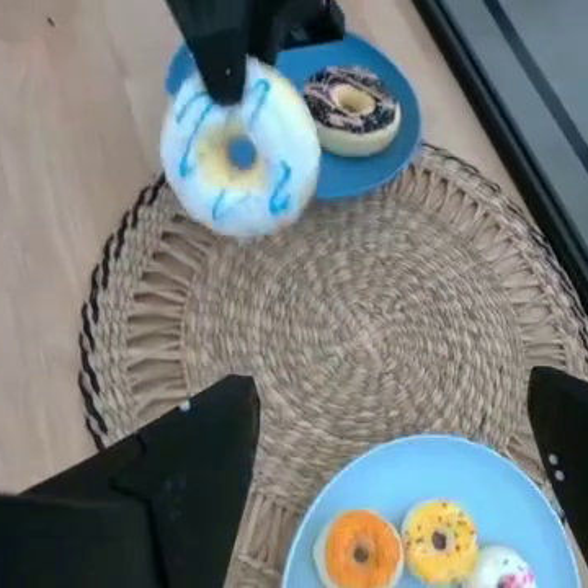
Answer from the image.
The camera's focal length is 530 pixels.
How should I move — left/right, up/down — so the gripper aims at the white donut at (239, 198)?
A) 0.06m left and 0.01m up
B) 0.06m right and 0.01m up
A)
Advance the TCP 0.4m along its approach direction: would it remain short of the white donut at (239, 198)?
A) No
B) Yes
A)
